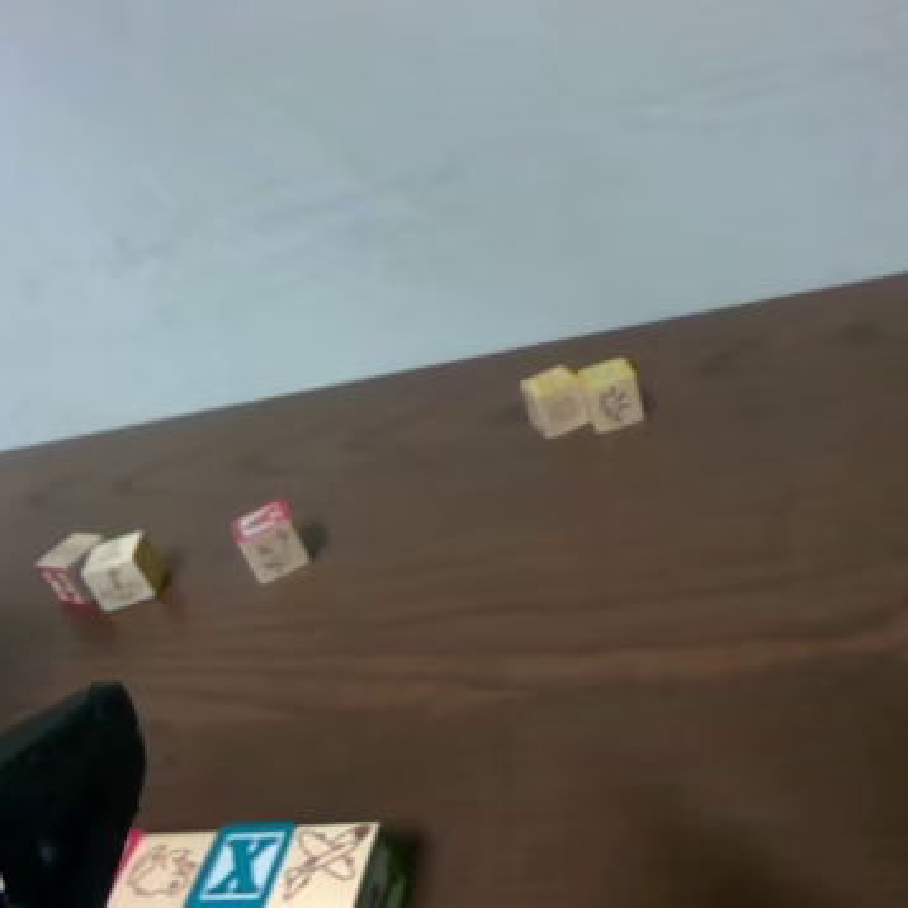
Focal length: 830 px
The gap from the gripper tips to the block near (x=607, y=379) is around 390 mm.
